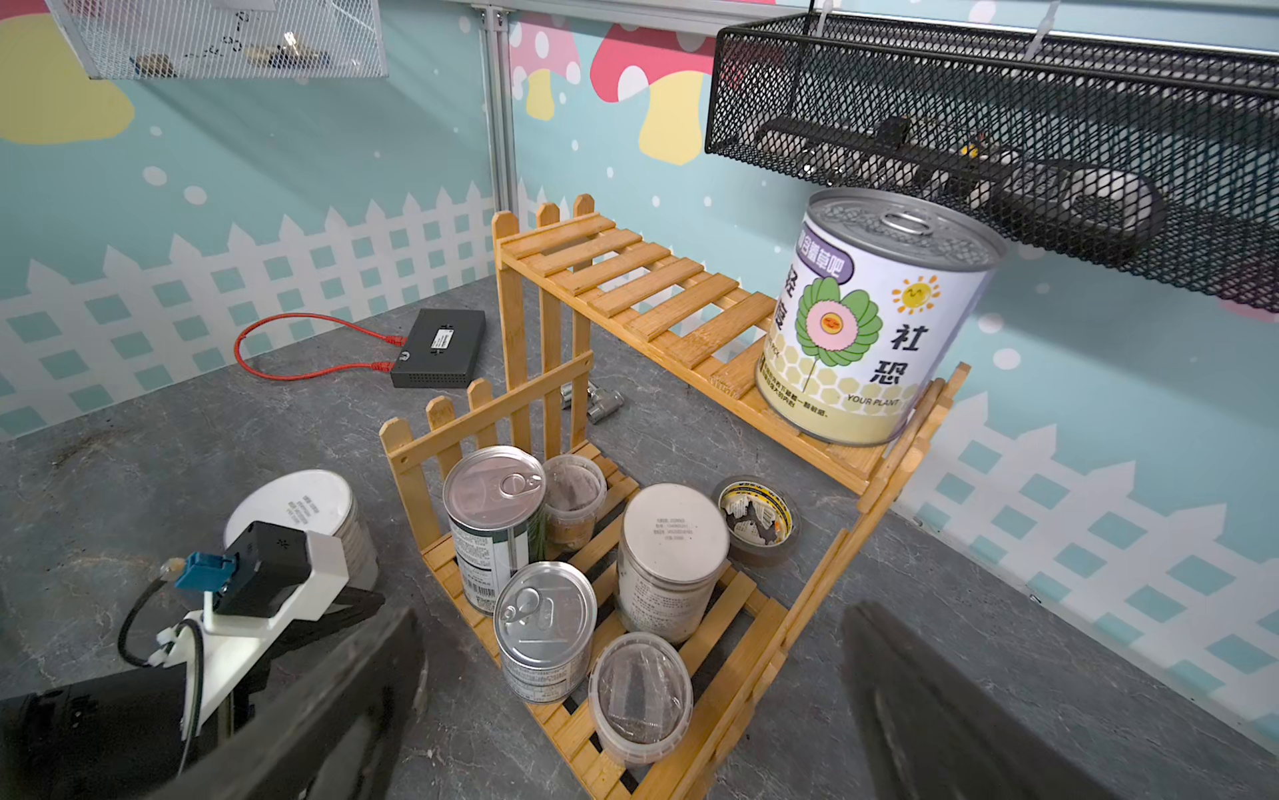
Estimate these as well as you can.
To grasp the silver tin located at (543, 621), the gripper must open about 0.071 meters.
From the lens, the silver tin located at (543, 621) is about 0.333 meters away.
